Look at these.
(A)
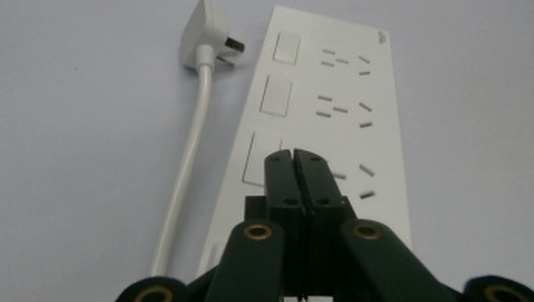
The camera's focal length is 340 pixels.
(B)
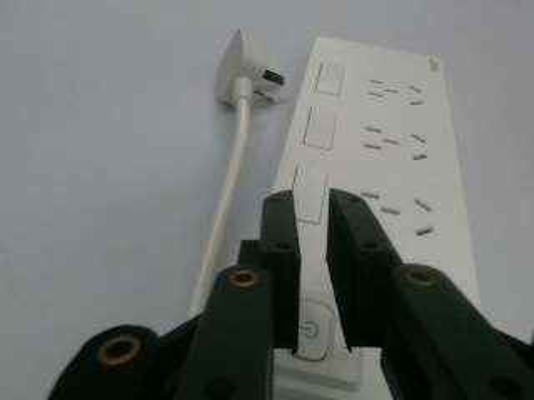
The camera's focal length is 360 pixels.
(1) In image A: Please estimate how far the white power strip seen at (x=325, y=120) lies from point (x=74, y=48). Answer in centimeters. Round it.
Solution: 17
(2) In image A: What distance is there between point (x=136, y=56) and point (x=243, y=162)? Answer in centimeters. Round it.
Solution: 12
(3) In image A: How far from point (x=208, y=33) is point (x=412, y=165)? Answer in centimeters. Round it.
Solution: 14
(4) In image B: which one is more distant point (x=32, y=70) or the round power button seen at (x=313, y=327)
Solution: point (x=32, y=70)
